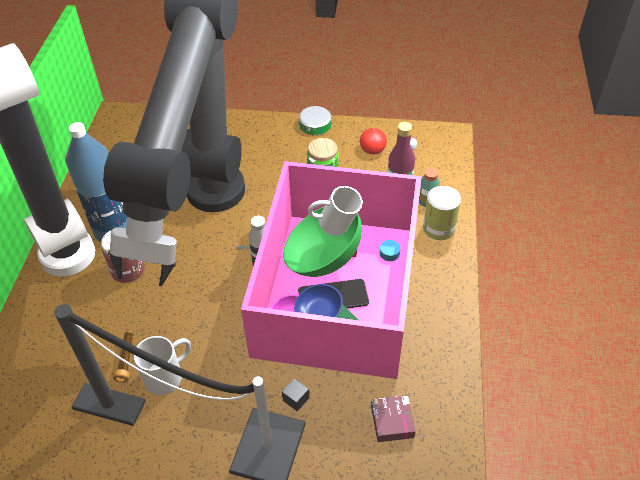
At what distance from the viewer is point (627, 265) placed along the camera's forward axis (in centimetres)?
251.1

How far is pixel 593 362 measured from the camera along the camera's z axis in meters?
2.264

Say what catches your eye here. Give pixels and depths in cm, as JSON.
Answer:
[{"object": "bottle", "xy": [90, 182], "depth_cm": 151.5}, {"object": "can", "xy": [315, 120], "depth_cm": 188.2}]

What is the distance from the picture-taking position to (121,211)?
162.5 cm

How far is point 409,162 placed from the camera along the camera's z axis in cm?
161.6

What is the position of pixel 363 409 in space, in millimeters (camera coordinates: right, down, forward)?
(83, 324, 1385)

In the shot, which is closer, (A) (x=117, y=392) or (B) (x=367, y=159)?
(A) (x=117, y=392)

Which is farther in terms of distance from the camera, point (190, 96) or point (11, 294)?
point (11, 294)

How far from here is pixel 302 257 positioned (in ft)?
5.186

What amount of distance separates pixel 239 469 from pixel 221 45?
84.4 cm

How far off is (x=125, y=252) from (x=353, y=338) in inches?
18.03

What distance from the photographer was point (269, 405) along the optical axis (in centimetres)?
139.3

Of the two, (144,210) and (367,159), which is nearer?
(144,210)

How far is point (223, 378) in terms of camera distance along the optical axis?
143.3cm

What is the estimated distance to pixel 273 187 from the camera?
5.823 ft

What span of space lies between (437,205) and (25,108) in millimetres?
846

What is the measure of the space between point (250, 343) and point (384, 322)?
0.943 feet

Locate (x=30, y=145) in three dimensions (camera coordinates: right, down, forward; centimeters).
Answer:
(-52.0, -17.0, 129.9)
